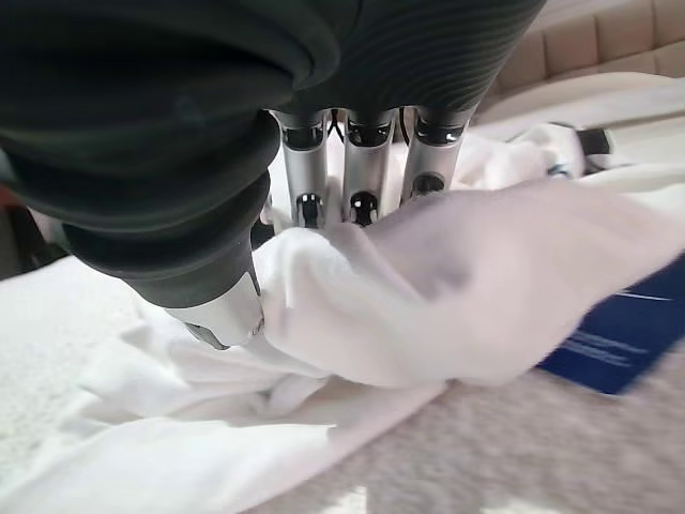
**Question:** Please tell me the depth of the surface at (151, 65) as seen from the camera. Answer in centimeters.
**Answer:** 4.5 cm

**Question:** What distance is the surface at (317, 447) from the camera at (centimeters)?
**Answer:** 12.7 cm

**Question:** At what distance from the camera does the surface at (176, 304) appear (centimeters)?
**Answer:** 7.2 cm

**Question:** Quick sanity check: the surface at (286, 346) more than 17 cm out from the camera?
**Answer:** no

